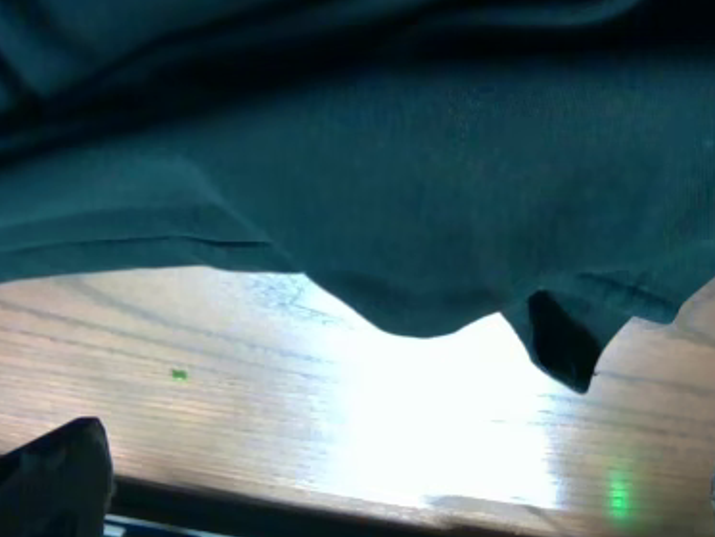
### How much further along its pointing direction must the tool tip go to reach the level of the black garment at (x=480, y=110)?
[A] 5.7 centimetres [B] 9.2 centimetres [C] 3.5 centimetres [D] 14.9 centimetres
B

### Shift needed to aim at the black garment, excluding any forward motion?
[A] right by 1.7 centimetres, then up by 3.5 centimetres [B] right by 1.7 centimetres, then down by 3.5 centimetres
A

